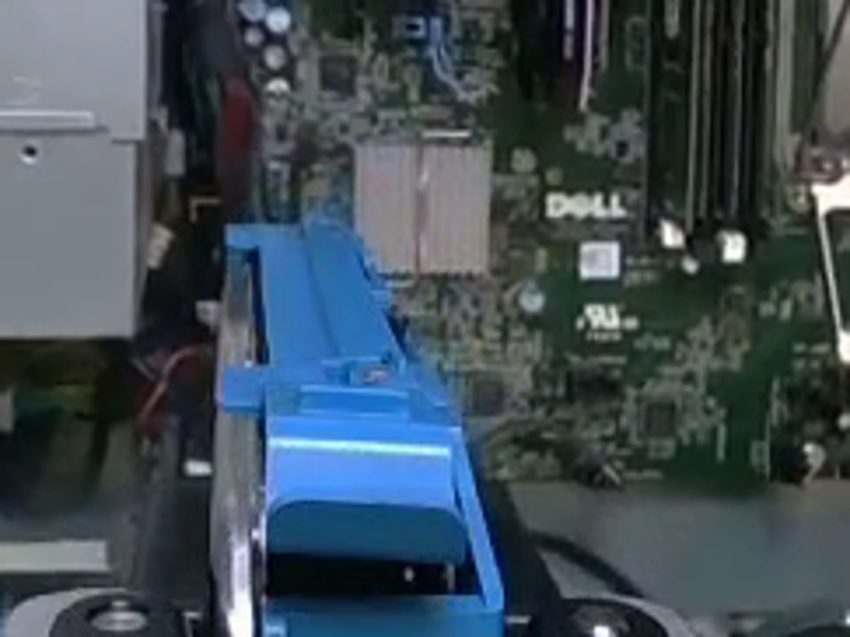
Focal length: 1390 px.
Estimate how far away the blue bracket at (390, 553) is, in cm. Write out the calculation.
Physical span ≈ 2.0 cm
Edges: (265, 565), (488, 544)
Span in pixels = √((488 - 265)² + (565 - 544)²) = 224 px
Depth = focal length × physical span / span in pixels = 1390 × 2.0 / 224 = 12.4 cm
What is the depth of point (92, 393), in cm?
39.3
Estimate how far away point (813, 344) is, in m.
0.46
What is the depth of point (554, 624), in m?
0.11
